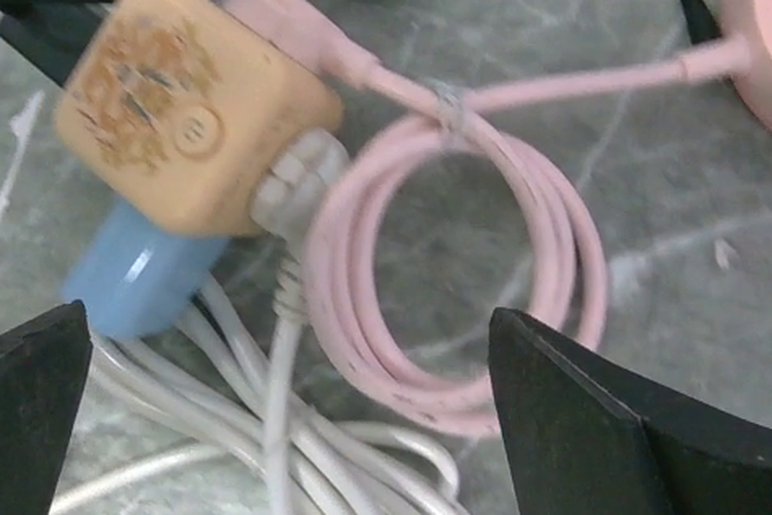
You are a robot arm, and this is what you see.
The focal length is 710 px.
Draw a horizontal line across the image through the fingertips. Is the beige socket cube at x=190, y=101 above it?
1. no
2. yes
2
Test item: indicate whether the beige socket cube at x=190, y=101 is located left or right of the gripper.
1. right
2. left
2
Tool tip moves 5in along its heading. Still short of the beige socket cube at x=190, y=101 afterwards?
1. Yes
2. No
2
